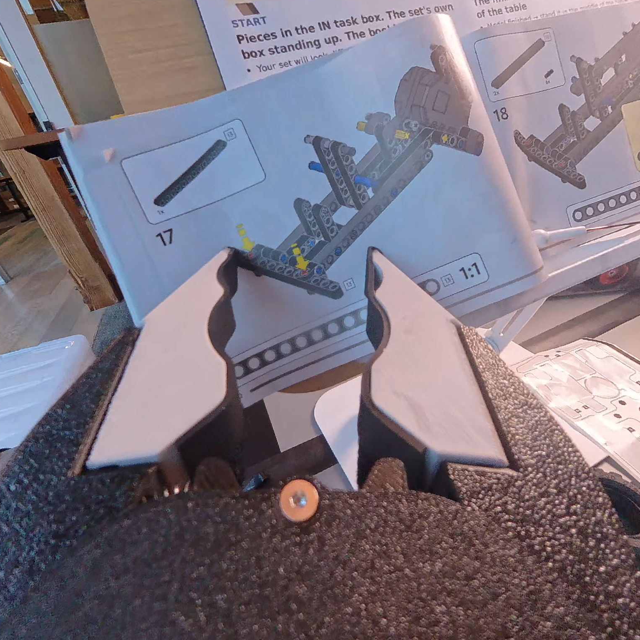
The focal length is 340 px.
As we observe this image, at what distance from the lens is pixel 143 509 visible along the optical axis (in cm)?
5.4

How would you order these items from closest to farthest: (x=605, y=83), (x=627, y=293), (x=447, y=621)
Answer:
1. (x=447, y=621)
2. (x=605, y=83)
3. (x=627, y=293)

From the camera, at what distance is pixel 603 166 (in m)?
0.192

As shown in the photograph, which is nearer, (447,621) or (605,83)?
(447,621)

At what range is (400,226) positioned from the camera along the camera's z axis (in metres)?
0.144

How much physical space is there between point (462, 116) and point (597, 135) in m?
0.111

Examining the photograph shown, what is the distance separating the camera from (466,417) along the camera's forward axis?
0.240 ft

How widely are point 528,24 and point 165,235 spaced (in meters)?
0.218

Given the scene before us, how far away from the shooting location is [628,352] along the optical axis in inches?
13.09

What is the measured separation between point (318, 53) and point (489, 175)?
0.319 ft

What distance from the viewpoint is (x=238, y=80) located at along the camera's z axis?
13.7 cm

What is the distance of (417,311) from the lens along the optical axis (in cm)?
10.1

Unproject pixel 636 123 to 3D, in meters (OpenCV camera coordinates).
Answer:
(0.188, -0.119, 0.195)

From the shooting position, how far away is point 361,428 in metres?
0.082

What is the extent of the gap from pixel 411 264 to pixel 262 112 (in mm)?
92

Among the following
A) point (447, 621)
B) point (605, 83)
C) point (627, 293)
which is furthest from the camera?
point (627, 293)

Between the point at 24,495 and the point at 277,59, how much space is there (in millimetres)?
172

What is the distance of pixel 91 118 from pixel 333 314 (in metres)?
3.702

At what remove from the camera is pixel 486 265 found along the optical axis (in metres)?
0.148

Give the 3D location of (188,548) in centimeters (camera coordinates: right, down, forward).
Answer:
(-1.8, 3.1, 5.0)

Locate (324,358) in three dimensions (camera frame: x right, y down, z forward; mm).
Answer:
(2, 15, 152)

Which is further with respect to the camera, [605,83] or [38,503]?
[605,83]
